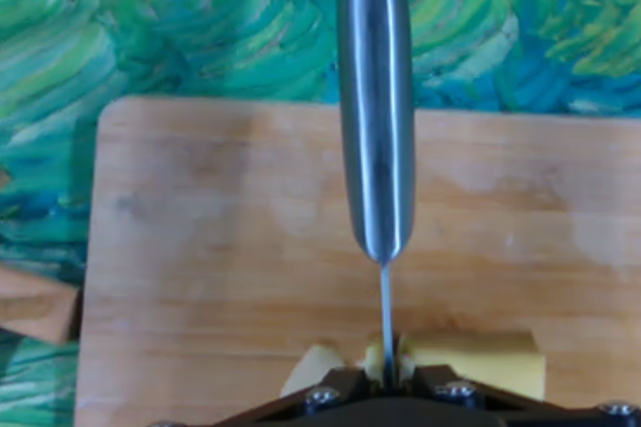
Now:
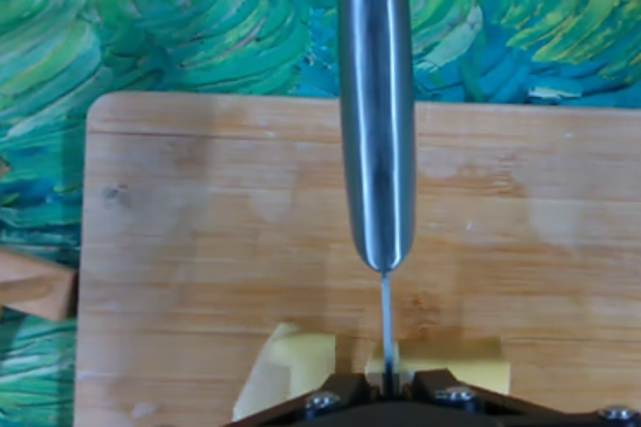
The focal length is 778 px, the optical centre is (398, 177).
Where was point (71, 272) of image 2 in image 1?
[75, 290]
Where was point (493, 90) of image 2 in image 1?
[530, 102]
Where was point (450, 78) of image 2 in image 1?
[485, 90]
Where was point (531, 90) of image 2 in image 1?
[570, 103]
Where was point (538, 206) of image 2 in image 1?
[581, 222]
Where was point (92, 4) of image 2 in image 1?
[106, 6]
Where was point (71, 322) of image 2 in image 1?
[73, 345]
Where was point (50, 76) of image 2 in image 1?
[60, 81]
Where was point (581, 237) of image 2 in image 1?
[628, 256]
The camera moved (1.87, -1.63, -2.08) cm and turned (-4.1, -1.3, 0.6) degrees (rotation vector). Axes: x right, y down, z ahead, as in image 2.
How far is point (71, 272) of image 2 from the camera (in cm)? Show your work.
In image 1: (75, 290)
Lens distortion: small
With the camera's turn undone = (75, 290) rotated by (4.1, 1.3, -0.6) degrees = (99, 236)
Parallax in y = 236 - 272 = -36 px
Pixels from centre = 236 - 177 = 59 px
Depth = (focal length * move down - pixels from centre * move ahead) / parallax = (778 * (-1.63) - 59 * (-2.08)) / (-36) = (-1268.14 - (-122.72)) / (-36) = -1145.42 / (-36) = 31.8 cm
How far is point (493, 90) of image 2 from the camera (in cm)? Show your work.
In image 1: (530, 102)
Lens distortion: small
With the camera's turn undone = (530, 102) rotated by (4.1, 1.3, -0.6) degrees = (549, 43)
Parallax in x = 549 - 493 = 56 px
Pixels from centre = 549 - 398 = 151 px
Depth = (focal length * move right - pixels from centre * move ahead) / parallax = (778 * 1.87 - 151 * (-2.08)) / 56 = (1454.86 - (-314.08)) / 56 = 1768.94 / 56 = 31.6 cm
